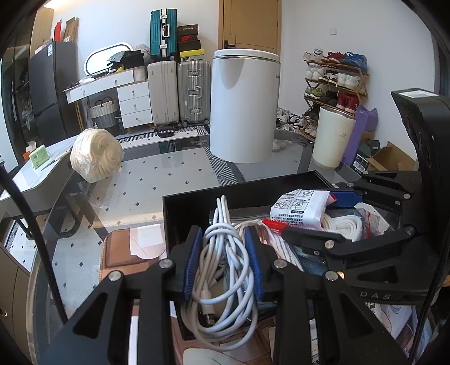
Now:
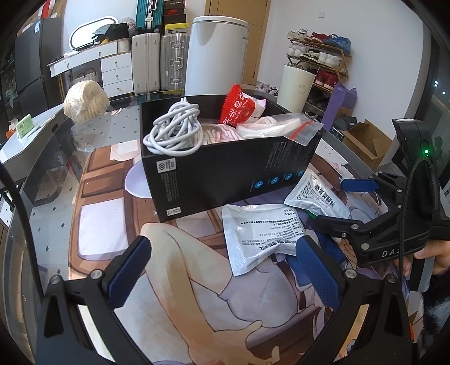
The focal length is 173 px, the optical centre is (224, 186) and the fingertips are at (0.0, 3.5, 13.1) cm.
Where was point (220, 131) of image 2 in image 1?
[265, 231]
